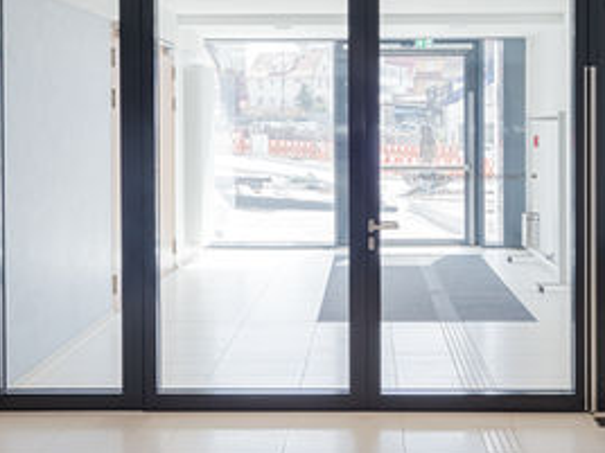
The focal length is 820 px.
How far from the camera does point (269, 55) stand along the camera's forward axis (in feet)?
17.1

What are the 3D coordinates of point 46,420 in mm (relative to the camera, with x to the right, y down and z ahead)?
(-1452, 1093, 4943)

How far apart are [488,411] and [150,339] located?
6.67 feet

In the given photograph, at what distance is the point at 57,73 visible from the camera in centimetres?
578

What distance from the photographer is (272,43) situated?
5.19 m

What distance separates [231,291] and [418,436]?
2915 millimetres

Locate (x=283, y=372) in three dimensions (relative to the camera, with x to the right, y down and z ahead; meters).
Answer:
(-0.11, 0.91, 5.31)

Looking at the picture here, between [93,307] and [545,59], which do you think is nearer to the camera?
[545,59]

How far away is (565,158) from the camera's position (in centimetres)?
489

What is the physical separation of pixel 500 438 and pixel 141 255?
7.50 ft

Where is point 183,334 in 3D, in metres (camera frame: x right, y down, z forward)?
(-0.85, 0.78, 6.22)

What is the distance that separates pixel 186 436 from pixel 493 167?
258cm

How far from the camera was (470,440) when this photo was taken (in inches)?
173

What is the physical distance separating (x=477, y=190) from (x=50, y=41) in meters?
3.06

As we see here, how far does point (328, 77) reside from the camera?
5.00 m

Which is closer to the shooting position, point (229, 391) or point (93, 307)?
point (229, 391)

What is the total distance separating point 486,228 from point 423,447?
177 centimetres

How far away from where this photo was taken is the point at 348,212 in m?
4.92

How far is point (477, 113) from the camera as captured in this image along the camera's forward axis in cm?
530

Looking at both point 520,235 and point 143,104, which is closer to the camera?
point 143,104

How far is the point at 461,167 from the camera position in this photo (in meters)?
5.28
